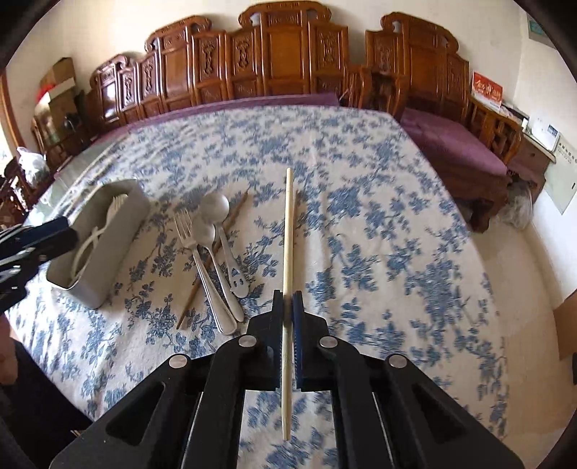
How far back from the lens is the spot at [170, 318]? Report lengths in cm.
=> 20.4 cm.
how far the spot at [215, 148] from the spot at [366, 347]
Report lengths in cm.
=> 45.1 cm.
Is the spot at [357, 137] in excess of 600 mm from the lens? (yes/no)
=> No.
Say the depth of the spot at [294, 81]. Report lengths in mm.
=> 1009 mm.
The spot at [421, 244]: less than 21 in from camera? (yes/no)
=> Yes.
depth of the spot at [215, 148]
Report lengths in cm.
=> 43.0 cm.
